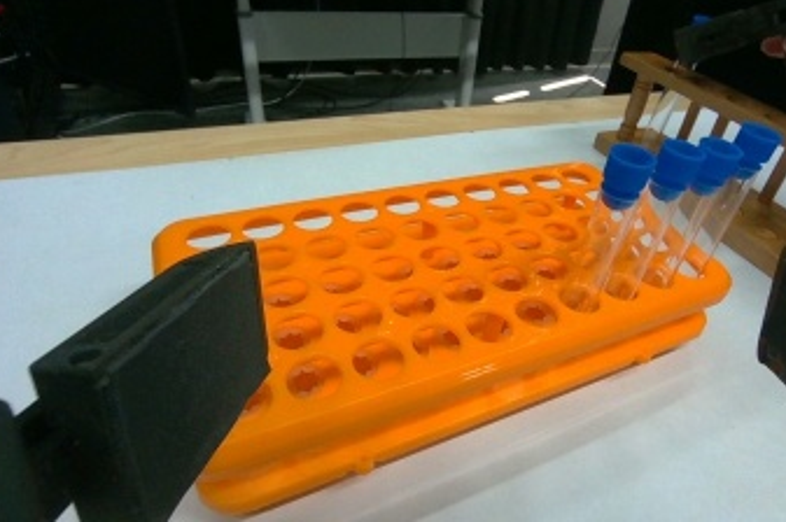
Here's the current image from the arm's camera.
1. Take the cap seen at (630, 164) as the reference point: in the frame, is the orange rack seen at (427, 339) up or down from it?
down
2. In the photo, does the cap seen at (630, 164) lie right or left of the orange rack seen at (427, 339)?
right
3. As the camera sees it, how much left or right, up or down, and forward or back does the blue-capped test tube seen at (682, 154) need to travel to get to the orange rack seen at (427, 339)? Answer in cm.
9.5 centimeters to the left; 7.0 centimeters down; 0.5 centimeters forward
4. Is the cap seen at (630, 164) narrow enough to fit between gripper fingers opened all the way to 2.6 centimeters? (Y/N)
Y
